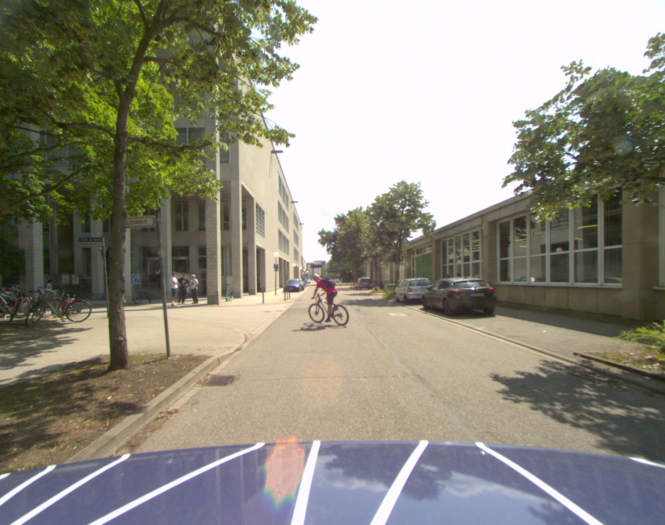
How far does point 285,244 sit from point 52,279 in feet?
110

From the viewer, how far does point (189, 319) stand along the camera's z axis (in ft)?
40.7

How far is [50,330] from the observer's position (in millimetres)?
9029

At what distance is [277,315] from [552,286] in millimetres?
11360

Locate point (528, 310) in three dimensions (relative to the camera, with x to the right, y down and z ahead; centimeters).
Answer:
(838, 208, 1399)

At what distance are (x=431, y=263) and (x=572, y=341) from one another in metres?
18.7

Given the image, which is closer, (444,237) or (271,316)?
(271,316)

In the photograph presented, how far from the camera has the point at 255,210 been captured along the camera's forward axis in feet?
96.3

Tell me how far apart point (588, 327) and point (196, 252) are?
2809 centimetres

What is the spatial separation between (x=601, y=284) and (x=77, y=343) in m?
15.2

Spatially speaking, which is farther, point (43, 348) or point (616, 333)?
point (616, 333)

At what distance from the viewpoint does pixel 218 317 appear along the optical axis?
1342 cm

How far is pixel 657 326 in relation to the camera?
867 cm

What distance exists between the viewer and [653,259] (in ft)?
28.9

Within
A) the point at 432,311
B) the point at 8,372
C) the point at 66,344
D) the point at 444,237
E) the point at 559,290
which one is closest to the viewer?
the point at 8,372

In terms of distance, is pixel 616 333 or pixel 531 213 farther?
pixel 616 333

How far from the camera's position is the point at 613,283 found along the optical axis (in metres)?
11.2

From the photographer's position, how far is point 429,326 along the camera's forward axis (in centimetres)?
1098

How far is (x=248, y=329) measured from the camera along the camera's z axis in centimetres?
1028

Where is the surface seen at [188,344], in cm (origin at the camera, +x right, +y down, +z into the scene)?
(-371, 210, 785)

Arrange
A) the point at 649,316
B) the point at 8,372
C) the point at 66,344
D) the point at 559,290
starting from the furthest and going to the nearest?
the point at 559,290 → the point at 649,316 → the point at 66,344 → the point at 8,372

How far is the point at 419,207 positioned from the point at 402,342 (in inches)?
616

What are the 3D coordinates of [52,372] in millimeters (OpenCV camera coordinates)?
(-4835, 1892, 5134)
